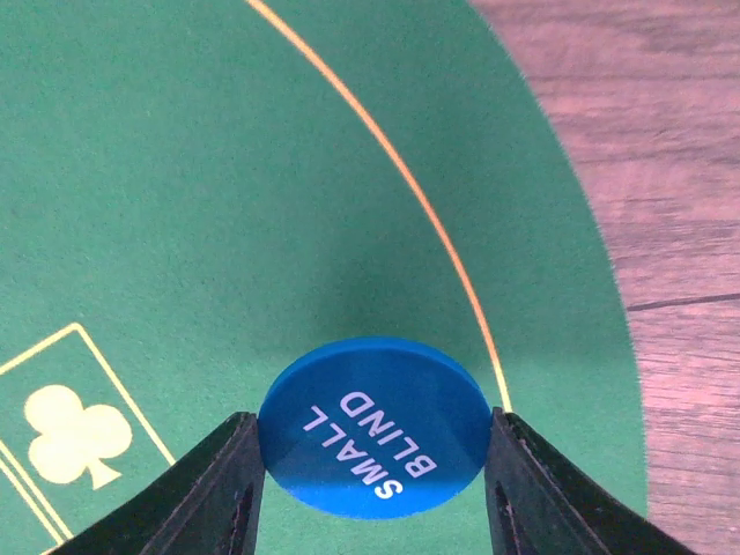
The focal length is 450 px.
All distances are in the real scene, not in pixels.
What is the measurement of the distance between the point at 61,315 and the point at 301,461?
8.2 centimetres

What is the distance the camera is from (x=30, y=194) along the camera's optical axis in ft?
0.39

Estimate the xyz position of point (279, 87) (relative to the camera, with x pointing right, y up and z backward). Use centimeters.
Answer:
(-2.2, 4.8, -11.2)

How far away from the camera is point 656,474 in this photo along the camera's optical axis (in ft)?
0.42

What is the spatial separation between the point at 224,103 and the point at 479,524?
0.14 meters

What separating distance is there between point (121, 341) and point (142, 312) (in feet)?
0.04

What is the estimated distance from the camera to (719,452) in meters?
0.13

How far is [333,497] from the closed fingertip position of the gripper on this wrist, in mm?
17

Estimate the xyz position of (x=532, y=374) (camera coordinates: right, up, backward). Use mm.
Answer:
(45, -26, -123)

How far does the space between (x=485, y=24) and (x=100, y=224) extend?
0.365ft

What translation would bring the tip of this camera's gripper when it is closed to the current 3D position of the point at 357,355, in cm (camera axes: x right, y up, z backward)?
(-0.3, 2.0, 1.1)

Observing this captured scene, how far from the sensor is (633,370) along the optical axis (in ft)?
0.40

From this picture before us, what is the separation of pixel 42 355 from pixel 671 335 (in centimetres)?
17.5

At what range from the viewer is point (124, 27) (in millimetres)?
111

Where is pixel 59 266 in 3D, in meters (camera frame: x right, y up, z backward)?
(-0.084, 0.003, -0.122)

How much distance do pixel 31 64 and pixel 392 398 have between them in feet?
0.40

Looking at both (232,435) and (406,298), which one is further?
(406,298)

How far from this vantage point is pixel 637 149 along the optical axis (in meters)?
0.11

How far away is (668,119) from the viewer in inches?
4.45

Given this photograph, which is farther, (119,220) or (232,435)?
(119,220)

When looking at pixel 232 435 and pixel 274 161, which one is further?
pixel 274 161

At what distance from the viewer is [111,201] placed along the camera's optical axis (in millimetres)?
118

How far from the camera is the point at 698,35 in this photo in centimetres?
11.0

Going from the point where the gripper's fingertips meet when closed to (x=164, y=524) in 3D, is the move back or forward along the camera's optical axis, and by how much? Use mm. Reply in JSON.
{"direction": "back", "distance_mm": 38}

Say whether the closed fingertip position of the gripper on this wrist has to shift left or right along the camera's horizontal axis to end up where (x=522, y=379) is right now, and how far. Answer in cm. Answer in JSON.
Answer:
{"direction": "right", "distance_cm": 4.1}
